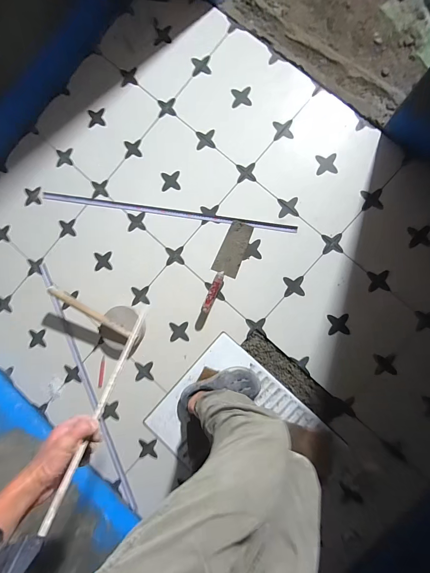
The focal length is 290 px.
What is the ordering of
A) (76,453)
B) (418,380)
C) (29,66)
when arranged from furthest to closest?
(29,66) → (418,380) → (76,453)

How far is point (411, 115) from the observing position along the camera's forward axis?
0.90 m

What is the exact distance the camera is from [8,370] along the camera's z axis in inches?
43.58

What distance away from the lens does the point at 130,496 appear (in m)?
1.04

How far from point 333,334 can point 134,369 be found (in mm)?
715

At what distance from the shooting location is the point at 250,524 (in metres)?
0.44

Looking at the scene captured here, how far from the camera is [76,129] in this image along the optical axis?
1.12m

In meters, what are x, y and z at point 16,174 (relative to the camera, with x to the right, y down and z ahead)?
(-0.774, -0.435, 1.135)

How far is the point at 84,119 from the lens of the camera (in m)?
1.12

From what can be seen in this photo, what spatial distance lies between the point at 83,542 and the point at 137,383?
0.46 m

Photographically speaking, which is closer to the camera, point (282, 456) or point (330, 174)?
point (282, 456)

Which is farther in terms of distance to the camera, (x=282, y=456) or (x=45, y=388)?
(x=45, y=388)

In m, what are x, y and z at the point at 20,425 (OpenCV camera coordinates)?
(-0.668, 0.479, 1.002)

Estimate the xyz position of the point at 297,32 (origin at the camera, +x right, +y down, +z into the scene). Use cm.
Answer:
(30.0, -91.9, 105.3)

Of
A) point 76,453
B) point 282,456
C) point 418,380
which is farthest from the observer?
point 418,380

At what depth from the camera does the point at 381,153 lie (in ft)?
3.25

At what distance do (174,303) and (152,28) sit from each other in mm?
1028

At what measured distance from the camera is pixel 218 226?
1.05 metres

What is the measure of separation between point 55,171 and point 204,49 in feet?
2.38

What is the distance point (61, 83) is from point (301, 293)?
1193 millimetres

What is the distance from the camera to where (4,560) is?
33.9 cm

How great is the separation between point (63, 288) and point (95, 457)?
2.078ft

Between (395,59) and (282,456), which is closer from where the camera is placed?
(282,456)
